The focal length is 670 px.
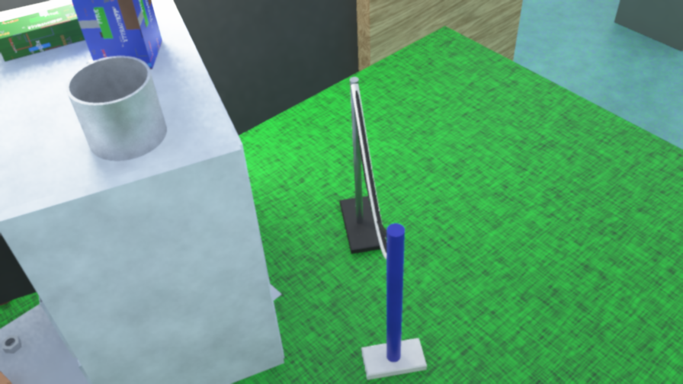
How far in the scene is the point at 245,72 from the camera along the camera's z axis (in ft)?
5.813

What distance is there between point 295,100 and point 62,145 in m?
1.223

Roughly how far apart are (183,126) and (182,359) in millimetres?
361

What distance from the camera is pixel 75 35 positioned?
91.0 cm

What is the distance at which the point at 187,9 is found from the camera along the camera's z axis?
155.3 cm

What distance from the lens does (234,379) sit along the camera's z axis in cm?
103.6

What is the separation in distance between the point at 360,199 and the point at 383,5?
0.893m

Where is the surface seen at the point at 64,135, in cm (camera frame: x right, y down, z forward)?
(-32.1, -6.6, 77.5)

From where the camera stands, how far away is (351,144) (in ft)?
4.682

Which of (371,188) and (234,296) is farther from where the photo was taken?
(371,188)

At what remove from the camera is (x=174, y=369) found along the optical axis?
959 millimetres

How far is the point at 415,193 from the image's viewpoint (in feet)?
4.315

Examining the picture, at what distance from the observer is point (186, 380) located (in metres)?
0.988

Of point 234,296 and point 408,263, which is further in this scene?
point 408,263

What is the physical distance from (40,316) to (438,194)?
0.754m

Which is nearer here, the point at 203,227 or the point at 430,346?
the point at 203,227

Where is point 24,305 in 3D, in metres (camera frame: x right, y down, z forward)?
(-0.550, 0.198, 1.163)

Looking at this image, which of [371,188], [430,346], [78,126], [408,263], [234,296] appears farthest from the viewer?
[408,263]

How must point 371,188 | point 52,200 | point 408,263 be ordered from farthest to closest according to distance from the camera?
point 408,263
point 371,188
point 52,200

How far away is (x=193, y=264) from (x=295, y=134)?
66.7cm

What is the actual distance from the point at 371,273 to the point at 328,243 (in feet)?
0.351

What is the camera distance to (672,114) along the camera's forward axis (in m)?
2.446

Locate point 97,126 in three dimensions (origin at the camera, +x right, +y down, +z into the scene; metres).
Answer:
(-0.256, -0.069, 0.705)
